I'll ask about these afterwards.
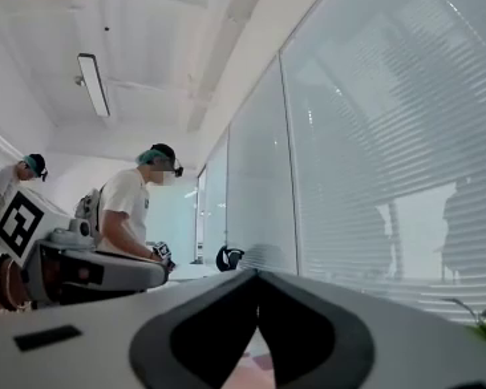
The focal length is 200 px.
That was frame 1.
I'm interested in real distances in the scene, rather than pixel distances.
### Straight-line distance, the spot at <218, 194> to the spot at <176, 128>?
I get 94.7 inches.

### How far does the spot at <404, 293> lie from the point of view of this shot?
Somewhere near 17.8 inches.

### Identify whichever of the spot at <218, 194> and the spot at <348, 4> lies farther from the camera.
Probably the spot at <218, 194>.

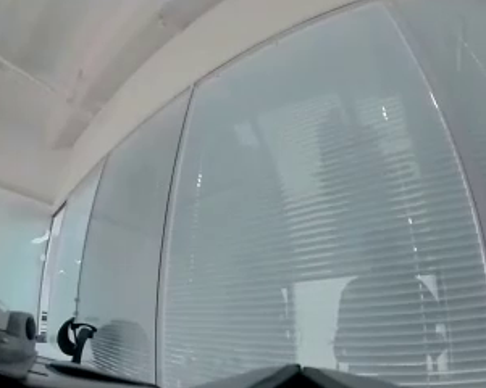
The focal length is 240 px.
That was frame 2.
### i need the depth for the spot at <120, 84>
Approximately 108.3 inches.

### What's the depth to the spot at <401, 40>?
That's 28.1 inches.

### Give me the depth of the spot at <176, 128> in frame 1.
157.4 inches from the camera.

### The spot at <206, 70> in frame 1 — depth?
Maybe 102.5 inches.

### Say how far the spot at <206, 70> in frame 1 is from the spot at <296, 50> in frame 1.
~80.2 inches

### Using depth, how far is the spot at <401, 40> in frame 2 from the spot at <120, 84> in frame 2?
Straight line: 113.7 inches.

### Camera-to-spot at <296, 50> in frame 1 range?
It's roughly 40.0 inches from the lens.

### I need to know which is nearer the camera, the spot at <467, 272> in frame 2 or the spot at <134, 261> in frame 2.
Closer: the spot at <467, 272> in frame 2

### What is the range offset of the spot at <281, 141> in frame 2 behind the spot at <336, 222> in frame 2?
9.6 inches farther.

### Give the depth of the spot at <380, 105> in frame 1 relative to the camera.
Depth: 21.5 inches.

